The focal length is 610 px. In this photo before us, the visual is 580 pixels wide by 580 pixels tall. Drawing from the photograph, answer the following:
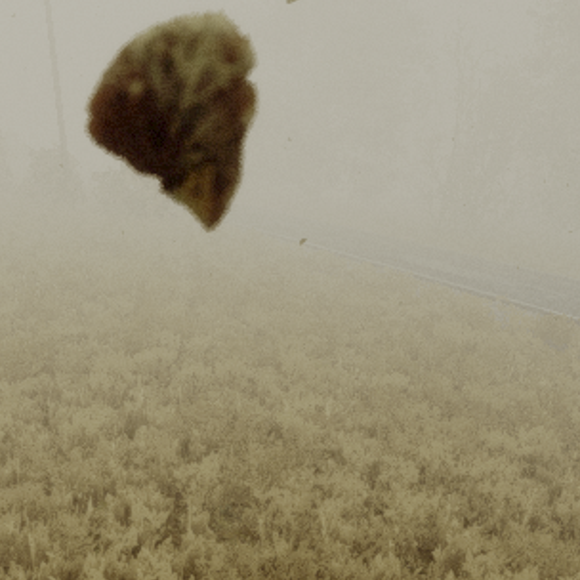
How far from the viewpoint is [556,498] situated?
6.90 meters

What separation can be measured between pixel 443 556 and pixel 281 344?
485cm

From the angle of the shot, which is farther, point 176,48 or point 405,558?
point 405,558

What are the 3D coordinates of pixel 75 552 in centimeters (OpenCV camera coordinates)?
(-181, 220, 486)

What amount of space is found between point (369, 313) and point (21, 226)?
11.7m

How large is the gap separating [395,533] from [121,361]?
4.50m

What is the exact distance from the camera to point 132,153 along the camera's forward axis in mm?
218

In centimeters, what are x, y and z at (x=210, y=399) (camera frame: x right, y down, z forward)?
(-112, 151, 825)

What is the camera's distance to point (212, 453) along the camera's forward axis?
6.61 m

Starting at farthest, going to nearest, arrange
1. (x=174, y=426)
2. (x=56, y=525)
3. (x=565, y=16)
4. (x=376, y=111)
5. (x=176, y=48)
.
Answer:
1. (x=376, y=111)
2. (x=565, y=16)
3. (x=174, y=426)
4. (x=56, y=525)
5. (x=176, y=48)

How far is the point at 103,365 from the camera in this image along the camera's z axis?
26.4ft

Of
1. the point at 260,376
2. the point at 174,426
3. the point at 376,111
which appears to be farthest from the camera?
the point at 376,111

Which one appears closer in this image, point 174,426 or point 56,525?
point 56,525

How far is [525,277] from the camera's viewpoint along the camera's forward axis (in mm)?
21966

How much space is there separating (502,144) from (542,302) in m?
16.2

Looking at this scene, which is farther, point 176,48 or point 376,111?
point 376,111

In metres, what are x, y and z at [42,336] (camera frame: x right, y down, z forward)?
(-3.90, 0.74, 9.19)

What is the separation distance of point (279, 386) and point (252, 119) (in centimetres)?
882

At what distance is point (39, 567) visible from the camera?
15.7 feet

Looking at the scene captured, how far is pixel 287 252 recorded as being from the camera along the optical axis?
20.7 meters

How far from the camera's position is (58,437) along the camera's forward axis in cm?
655

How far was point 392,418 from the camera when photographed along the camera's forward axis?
8045 millimetres

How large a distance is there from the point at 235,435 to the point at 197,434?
0.48 metres
